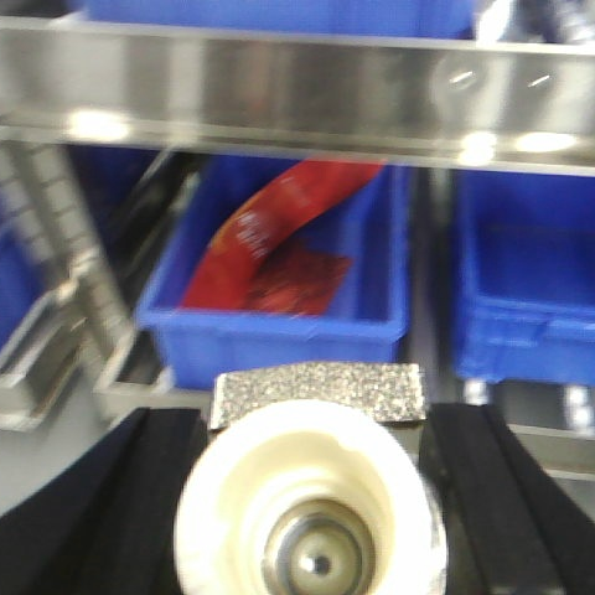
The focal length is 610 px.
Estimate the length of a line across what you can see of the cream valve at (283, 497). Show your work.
Physical size ≈ 3.9 cm
Edge pixels: (181, 497), (430, 497)
Size in the image = 430 - 181 = 249 px
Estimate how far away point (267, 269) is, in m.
1.058
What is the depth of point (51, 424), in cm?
103.3
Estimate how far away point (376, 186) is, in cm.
110.8
